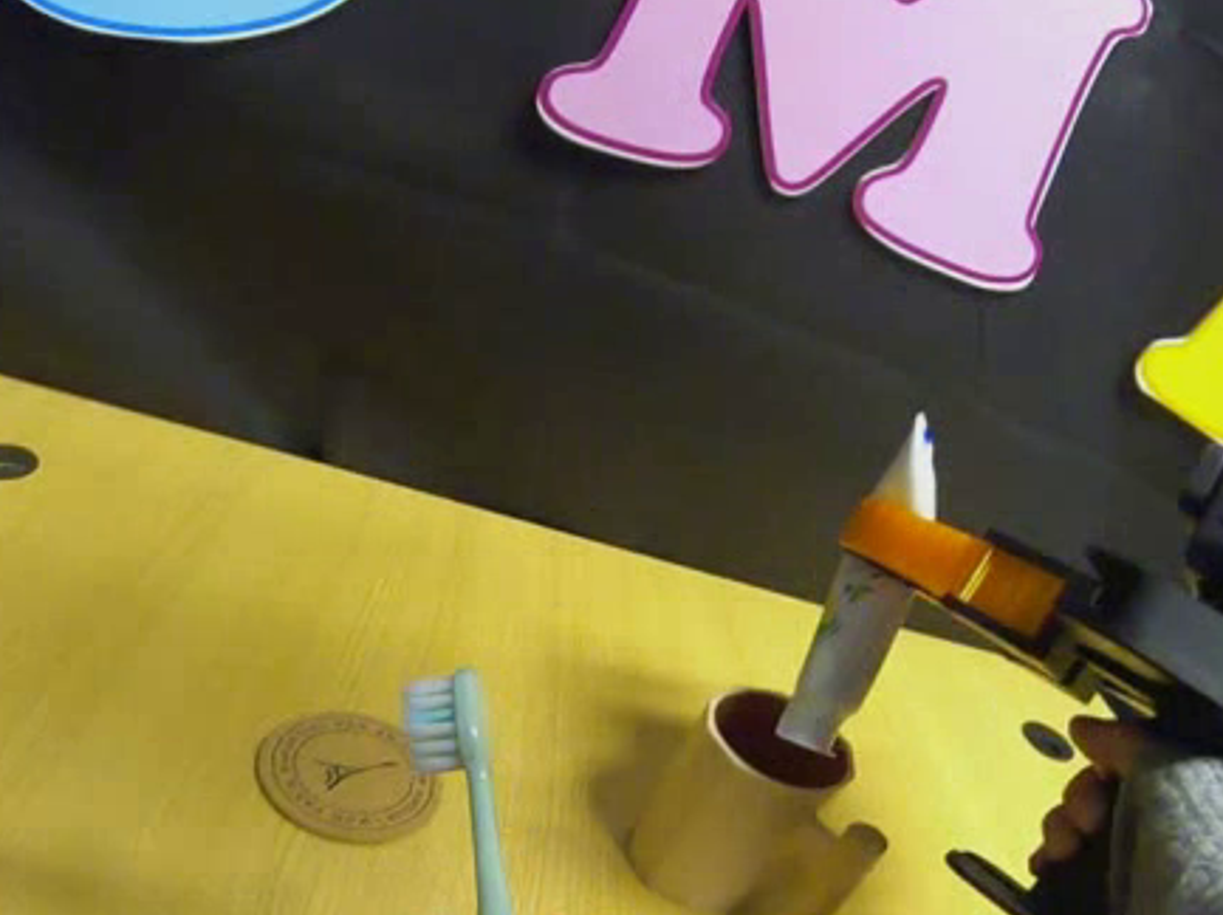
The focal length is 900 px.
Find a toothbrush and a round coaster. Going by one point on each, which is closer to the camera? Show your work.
Toothbrush: pixel (456, 707), depth ≈ 16.7 cm
Round coaster: pixel (343, 783), depth ≈ 41.1 cm
Comparison: 16.7 < 41.1
Closer: toothbrush
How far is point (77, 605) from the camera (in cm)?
46.7
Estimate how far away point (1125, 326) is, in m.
0.53
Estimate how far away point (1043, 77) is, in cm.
42.8
